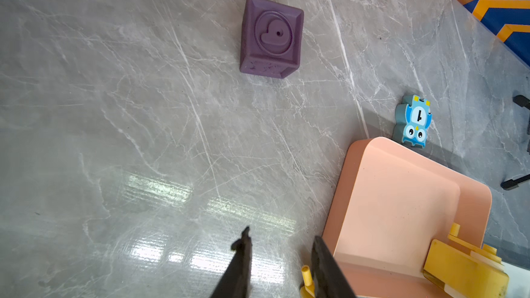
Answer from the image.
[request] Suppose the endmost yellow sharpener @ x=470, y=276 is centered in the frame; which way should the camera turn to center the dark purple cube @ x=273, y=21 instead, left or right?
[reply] left
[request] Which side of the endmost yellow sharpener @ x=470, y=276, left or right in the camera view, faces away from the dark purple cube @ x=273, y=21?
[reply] right
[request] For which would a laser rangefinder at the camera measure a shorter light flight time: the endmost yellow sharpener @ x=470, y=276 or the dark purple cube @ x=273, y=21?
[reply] the dark purple cube
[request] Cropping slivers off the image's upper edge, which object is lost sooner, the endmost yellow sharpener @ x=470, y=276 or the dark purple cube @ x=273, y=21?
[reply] the dark purple cube
